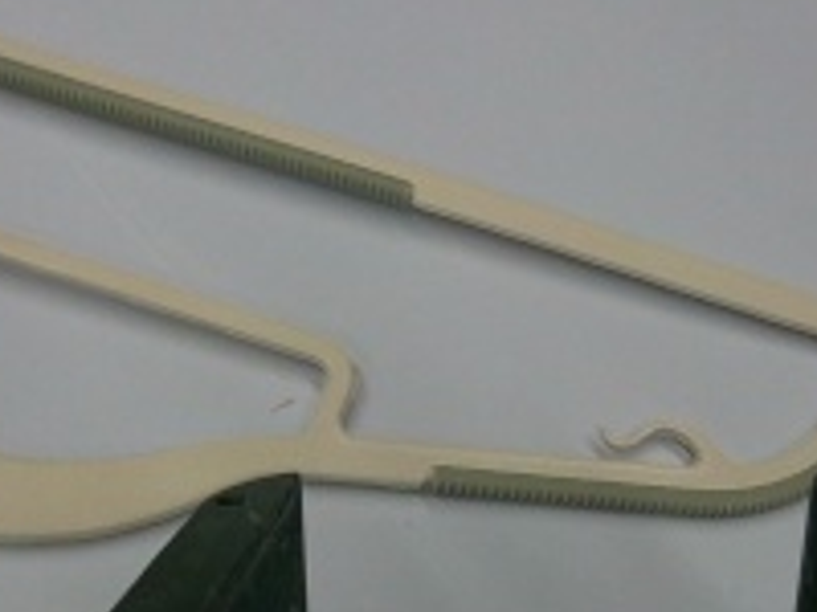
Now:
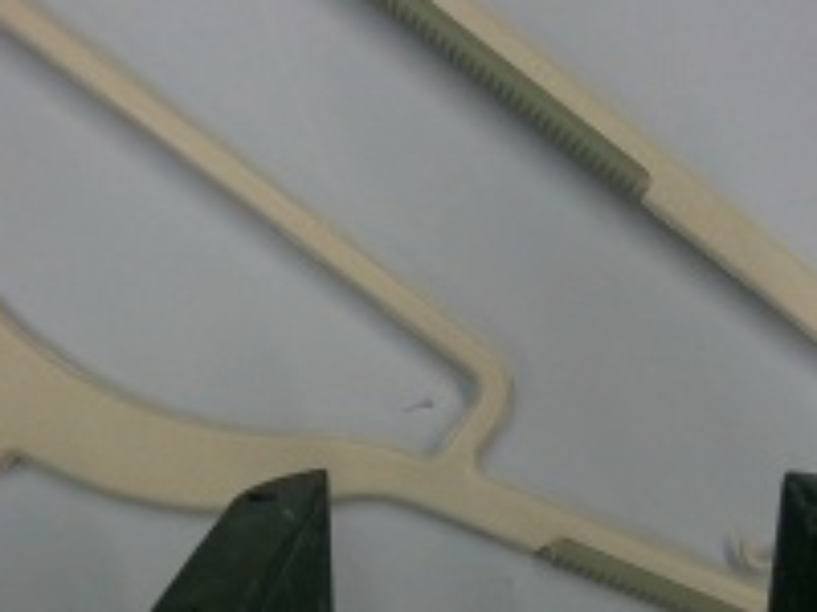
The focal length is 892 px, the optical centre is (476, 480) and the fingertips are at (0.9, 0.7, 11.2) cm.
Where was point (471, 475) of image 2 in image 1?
[340, 440]
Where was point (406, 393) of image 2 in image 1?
[269, 398]
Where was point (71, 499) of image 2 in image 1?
out of view
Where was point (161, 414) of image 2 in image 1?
[54, 464]
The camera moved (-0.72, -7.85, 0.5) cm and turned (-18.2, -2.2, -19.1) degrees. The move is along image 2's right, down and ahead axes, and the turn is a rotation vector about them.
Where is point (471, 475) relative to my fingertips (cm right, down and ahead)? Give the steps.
In image 1: (340, 440)
Lens distortion: small
With the camera's turn undone = (340, 440) rotated by (18.2, 2.2, 19.1) degrees = (437, 107)
Shift in y = 107 - 475 = -368 px
Pixels from centre = 107 - 480 = -373 px
Depth = (focal length * move down - pixels from centre * move ahead) / shift = (892 * (-7.85) - (-373) * 0.5) / (-368) = (-7002.2 - (-186.5)) / (-368) = -6815.7 / (-368) = 18.5 cm
Right of the camera = (x - centre x) * depth / focal length = (471 - 476) * 18.5 / 892 = -0.1 cm
Down from the camera = (y - centre y) * depth / focal length = (475 - 480) * 18.5 / 892 = -0.1 cm
From the fingertips = (right, down, depth) - fingertips = (-0.1, -0.1, 18.5) - (0.9, 0.7, 11.2) = (-1.0, -0.8, 7.3) cm
Is that point where the fingertips would close? no
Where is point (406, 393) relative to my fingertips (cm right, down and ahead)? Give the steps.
In image 1: (269, 398)
Lens distortion: small
With the camera's turn undone = (269, 398) rotated by (18.2, 2.2, 19.1) degrees = (378, 34)
Shift in y = 34 - 393 = -359 px
Pixels from centre = 34 - 480 = -446 px
Depth = (focal length * move down - pixels from centre * move ahead) / shift = (892 * (-7.85) - (-446) * 0.5) / (-359) = (-7002.2 - (-223)) / (-359) = -6779.2 / (-359) = 18.9 cm
Right of the camera = (x - centre x) * depth / focal length = (406 - 476) * 18.9 / 892 = -1.5 cm
Down from the camera = (y - centre y) * depth / focal length = (393 - 480) * 18.9 / 892 = -1.8 cm
From the fingertips = (right, down, depth) - fingertips = (-1.5, -1.8, 18.9) - (0.9, 0.7, 11.2) = (-2.4, -2.5, 7.7) cm
Is that point where the fingertips would close? no
